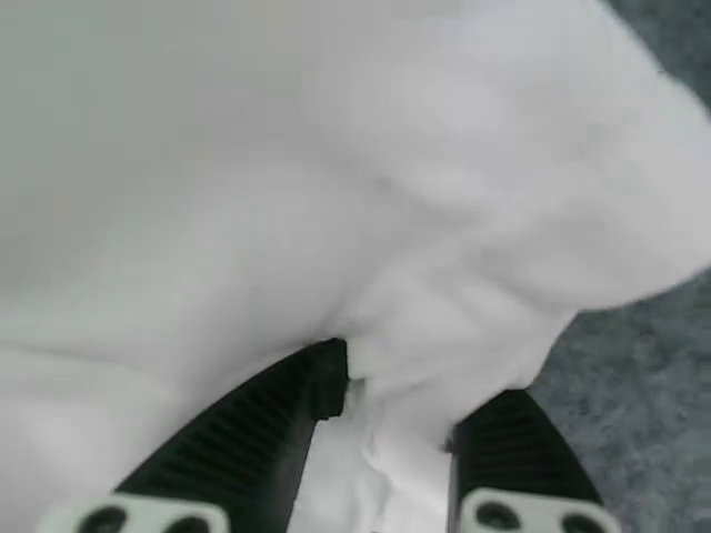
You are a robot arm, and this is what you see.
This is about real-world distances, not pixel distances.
Straight-line distance, pixel x=588, y=502 to pixel x=232, y=277: 3.9 in.
Measured in 3D, the distance from pixel x=366, y=151 to pixel x=443, y=271 is 1.4 in.
In camera coordinates, pixel x=588, y=502 has a depth of 3.1 in.
From the viewpoint of this photo, pixel x=366, y=151 is 5.0 in away.
Straight-line distance, pixel x=158, y=319 to pixel x=351, y=462: 2.6 in.
From where the picture was taken, pixel x=351, y=462 is about 5.2 in away.
